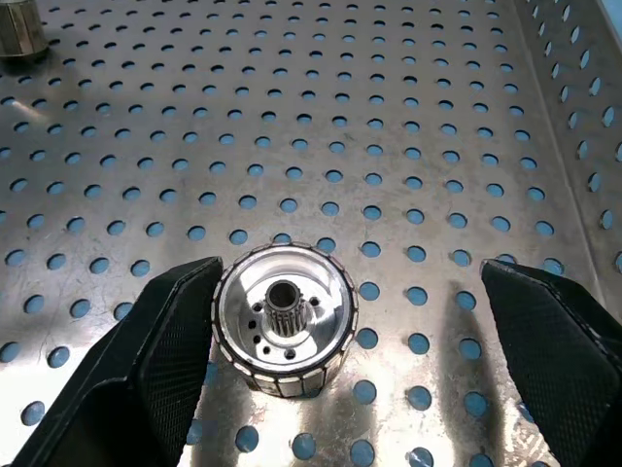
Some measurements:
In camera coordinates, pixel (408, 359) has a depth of 11.2 centimetres.
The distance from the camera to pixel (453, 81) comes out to 17.3 centimetres.
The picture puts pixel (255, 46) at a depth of 18.8 centimetres.
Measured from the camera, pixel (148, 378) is 6.1 centimetres away.
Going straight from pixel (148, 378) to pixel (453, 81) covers 17.3 centimetres.
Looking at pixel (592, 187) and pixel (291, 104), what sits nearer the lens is pixel (592, 187).
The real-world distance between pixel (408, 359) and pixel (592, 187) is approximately 8.8 centimetres.
